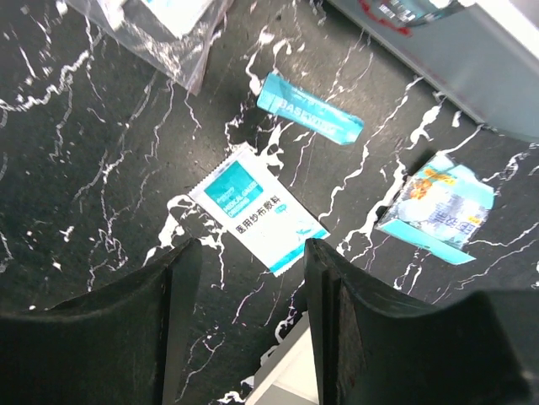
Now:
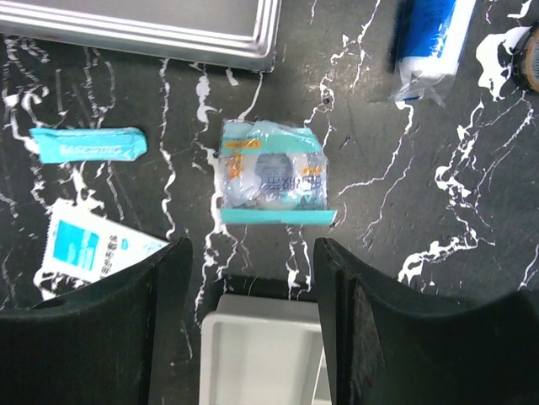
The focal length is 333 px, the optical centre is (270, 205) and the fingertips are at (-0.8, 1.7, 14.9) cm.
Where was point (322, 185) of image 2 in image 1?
[470, 233]
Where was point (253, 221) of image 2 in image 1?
[402, 237]
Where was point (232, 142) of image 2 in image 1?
[431, 170]
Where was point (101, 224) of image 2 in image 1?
[271, 182]
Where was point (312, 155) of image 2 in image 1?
[482, 209]
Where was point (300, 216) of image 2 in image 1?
[443, 249]
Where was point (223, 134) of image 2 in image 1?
[429, 161]
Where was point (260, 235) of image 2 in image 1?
[392, 249]
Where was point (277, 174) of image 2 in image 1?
[448, 211]
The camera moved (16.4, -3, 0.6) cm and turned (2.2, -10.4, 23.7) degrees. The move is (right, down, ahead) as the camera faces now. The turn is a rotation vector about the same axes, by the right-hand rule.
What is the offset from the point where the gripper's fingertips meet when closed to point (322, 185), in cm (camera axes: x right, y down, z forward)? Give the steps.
Match in image 1: (470, 233)
Lens distortion: small
Without the rotation = (470, 233) rotated by (-2.2, 10.4, -23.7) degrees = (558, 142)
Shift in x = 558 − 322 = 236 px
Pixels from centre = 558 − 270 = 288 px
Depth = (focal length × move right − pixels from centre × move ahead) ÷ shift = (333 × 16.4 − 288 × 0.6) ÷ 236 = (5461.2 − 172.8) ÷ 236 = 5288.4 ÷ 236 = 22.4 cm
Right of the camera = (x − centre x) × depth ÷ focal length = (322 − 270) × 22.4 ÷ 333 = 3.5 cm
Down from the camera = (y − centre y) × depth ÷ focal length = (185 − 205) × 22.4 ÷ 333 = -1.3 cm
From the fingertips = (right, down, depth) − fingertips = (3.5, -1.3, 22.4) − (-0.8, 1.7, 14.9) = (4.3, -3.0, 7.5) cm
Between the fingers? no
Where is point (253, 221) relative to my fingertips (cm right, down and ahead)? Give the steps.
Match in image 1: (402, 237)
Lens distortion: small
Without the rotation = (402, 237) rotated by (-2.2, 10.4, -23.7) degrees = (482, 179)
Shift in x = 482 − 253 = 229 px
Pixels from centre = 482 − 270 = 212 px
Depth = (focal length × move right − pixels from centre × move ahead) ÷ shift = (333 × 16.4 − 212 × 0.6) ÷ 229 = (5461.2 − 127.2) ÷ 229 = 5334 ÷ 229 = 23.3 cm
Right of the camera = (x − centre x) × depth ÷ focal length = (253 − 270) × 23.3 ÷ 333 = -1.2 cm
Down from the camera = (y − centre y) × depth ÷ focal length = (221 − 205) × 23.3 ÷ 333 = 1.1 cm
From the fingertips = (right, down, depth) − fingertips = (-1.2, 1.1, 23.3) − (-0.8, 1.7, 14.9) = (-0.4, -0.6, 8.4) cm
Between the fingers? no
